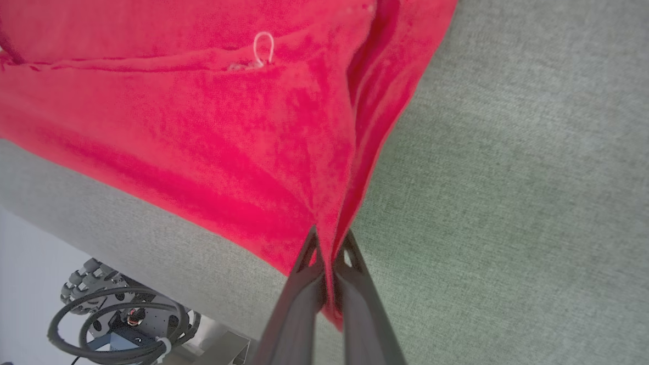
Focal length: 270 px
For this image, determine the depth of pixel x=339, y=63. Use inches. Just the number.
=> 4.6
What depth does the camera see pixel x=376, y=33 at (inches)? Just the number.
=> 4.6
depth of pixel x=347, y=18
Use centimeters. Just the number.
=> 11.6
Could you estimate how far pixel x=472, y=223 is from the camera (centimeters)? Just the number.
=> 12.1
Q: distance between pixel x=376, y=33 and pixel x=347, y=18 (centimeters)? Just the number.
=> 1.4
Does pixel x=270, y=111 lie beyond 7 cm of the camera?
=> Yes.
